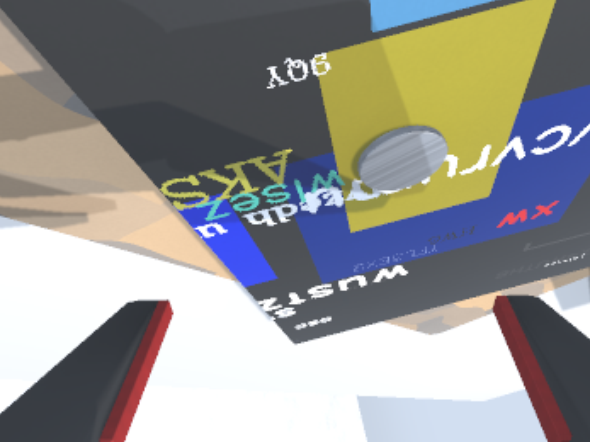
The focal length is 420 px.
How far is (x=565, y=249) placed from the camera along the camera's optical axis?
0.150m

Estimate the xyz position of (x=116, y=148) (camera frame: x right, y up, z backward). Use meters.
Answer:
(-0.036, 0.015, -0.086)

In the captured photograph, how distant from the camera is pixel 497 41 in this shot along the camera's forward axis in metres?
0.063

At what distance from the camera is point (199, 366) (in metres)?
0.237

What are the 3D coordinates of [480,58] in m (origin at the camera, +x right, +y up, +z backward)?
(0.031, 0.027, -0.065)

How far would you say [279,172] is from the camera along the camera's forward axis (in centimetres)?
8.3

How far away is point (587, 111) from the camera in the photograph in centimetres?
8.2

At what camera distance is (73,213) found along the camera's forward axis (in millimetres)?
102

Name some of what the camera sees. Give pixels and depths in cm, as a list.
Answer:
- coin (402, 158): 8.2 cm
- book (376, 29): 5.8 cm

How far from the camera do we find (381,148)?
7.8cm

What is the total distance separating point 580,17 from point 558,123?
0.028m

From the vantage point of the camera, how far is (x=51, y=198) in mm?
96
